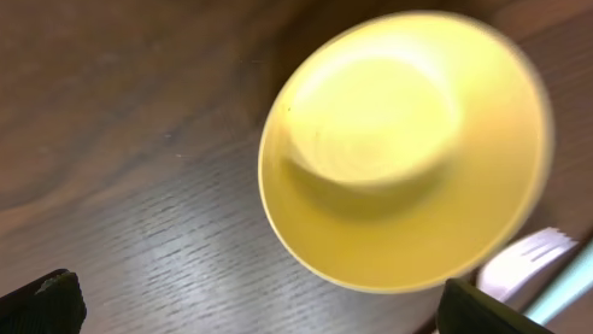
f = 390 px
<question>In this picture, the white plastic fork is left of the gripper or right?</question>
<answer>right</answer>
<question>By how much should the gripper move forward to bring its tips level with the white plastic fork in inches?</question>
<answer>4.5in</answer>
